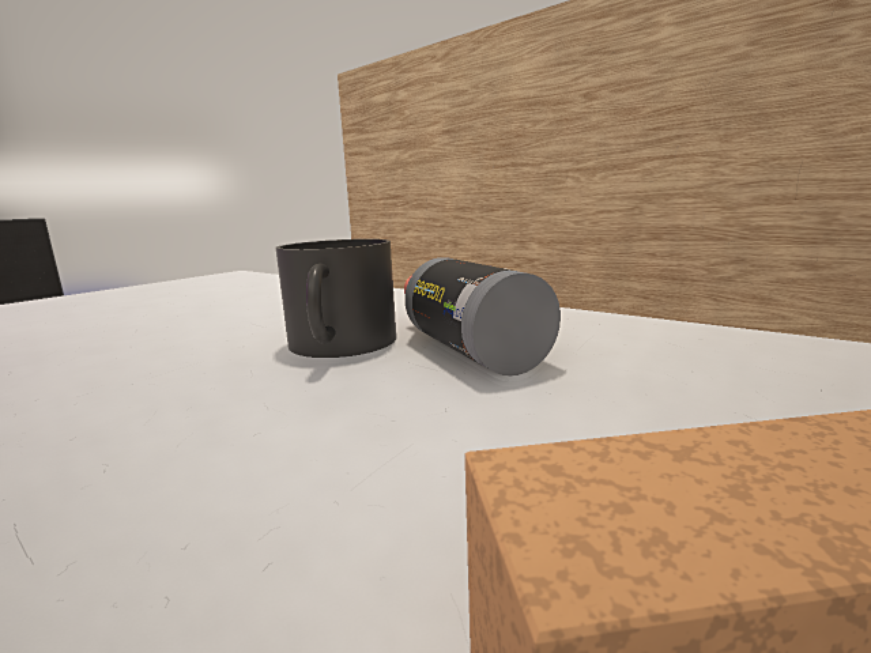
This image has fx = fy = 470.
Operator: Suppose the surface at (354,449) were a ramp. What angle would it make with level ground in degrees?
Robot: 0
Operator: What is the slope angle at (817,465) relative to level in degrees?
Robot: 0
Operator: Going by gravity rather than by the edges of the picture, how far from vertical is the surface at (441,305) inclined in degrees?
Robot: 16
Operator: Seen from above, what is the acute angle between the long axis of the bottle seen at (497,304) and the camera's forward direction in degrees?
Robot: 25
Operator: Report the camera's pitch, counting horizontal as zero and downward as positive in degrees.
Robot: 15
